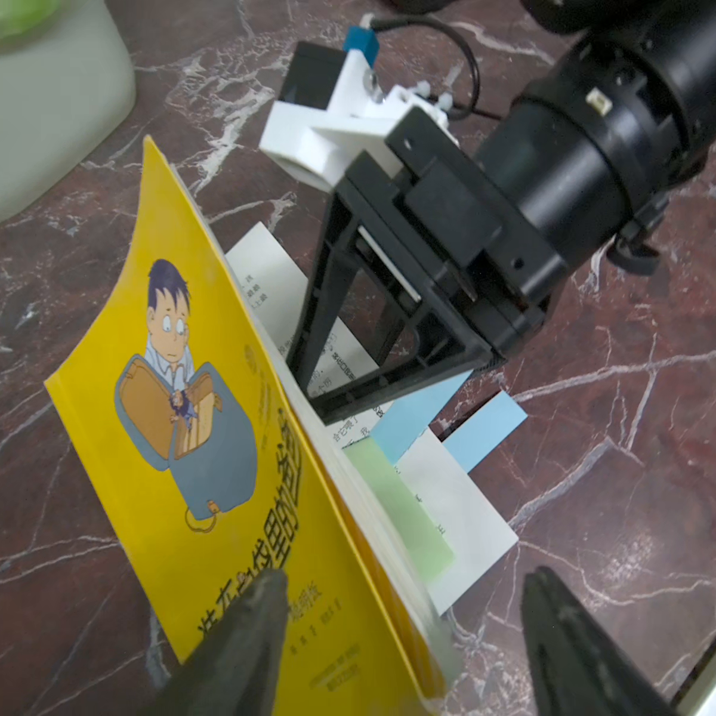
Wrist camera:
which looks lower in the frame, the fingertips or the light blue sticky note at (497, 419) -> the fingertips
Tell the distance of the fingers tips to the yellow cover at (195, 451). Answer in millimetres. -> about 113 millimetres
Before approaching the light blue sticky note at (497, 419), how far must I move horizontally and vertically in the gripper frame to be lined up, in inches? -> 2.1 inches right / 1.7 inches down
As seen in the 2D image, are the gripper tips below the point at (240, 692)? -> no
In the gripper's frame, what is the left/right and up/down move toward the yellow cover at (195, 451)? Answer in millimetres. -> 86 millimetres left / 20 millimetres down
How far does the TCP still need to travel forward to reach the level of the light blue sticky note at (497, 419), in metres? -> about 0.126 metres
